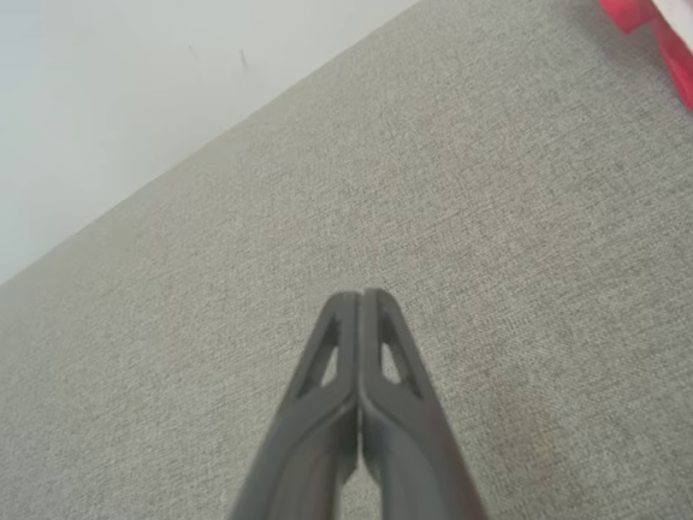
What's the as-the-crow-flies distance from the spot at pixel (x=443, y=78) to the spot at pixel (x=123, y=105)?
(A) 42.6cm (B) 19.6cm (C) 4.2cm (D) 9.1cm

A

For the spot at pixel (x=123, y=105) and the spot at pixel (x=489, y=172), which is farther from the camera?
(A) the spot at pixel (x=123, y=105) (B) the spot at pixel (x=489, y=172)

A

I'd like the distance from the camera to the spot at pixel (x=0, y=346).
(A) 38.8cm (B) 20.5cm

A

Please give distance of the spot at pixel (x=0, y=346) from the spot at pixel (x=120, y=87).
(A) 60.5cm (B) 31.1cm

B

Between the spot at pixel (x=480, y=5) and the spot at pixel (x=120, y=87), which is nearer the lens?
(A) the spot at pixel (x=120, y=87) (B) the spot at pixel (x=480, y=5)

B

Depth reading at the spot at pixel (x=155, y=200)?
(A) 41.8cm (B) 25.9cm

A

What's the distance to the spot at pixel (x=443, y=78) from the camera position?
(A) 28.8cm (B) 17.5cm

A

